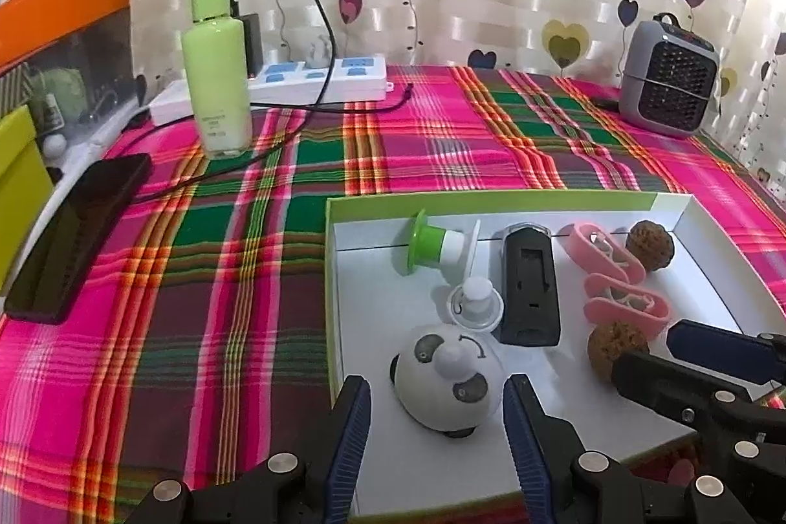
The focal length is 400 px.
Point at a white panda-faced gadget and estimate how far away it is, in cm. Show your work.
Position in the image: (446, 385)
Endpoints: (398, 353), (491, 407)
Apparent size = √((491 - 398)² + (407 - 353)²) = 108 px
Physical size ≈ 4.2 cm
Depth = focal length · physical size / apparent size = 400 · 4.2 / 108 = 15.6 cm
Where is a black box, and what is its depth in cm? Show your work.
Position in the image: (527, 285)
Endpoints: (502, 282), (557, 288)
Apparent size = √((557 - 502)² + (288 - 282)²) = 55 px
Physical size ≈ 2.6 cm
Depth = focal length · physical size / apparent size = 400 · 2.6 / 55 = 18.9 cm
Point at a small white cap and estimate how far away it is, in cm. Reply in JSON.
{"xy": [477, 295], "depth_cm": 16.2}
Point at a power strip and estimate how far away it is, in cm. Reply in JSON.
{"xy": [358, 82], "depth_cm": 33.7}
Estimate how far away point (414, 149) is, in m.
0.289
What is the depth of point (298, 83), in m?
0.324
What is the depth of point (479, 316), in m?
0.172
